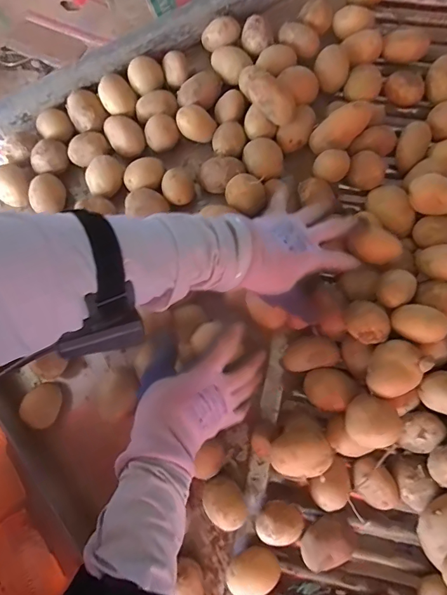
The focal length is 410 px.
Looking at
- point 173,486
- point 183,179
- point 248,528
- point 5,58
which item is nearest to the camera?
point 173,486

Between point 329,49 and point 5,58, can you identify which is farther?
point 5,58

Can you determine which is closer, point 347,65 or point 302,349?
point 302,349

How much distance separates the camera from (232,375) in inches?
16.12

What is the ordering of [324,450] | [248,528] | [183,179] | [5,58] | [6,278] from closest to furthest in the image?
[6,278], [324,450], [248,528], [183,179], [5,58]

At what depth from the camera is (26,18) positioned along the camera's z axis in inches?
56.24

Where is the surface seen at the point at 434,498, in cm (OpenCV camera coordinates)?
(21.0, 20.1, 40.5)

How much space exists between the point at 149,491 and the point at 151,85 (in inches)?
19.84

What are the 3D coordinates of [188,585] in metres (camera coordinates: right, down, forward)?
(-0.035, 0.292, 0.412)

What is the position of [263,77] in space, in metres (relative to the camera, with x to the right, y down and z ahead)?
(0.048, -0.268, 0.496)

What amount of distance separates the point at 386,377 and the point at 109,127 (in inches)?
18.14

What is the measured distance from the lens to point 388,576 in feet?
1.434

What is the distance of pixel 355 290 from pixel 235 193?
18.3cm

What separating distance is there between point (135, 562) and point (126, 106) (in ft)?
1.722

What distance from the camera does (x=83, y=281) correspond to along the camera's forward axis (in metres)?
0.269

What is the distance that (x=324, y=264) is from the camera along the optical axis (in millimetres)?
411

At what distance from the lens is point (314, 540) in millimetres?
414

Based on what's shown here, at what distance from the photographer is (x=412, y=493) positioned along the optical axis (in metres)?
0.418

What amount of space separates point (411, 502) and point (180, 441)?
0.249 meters

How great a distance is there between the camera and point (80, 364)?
50.4 centimetres

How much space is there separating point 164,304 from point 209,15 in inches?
17.95

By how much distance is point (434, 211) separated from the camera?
46.2 cm

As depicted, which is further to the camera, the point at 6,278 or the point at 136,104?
the point at 136,104
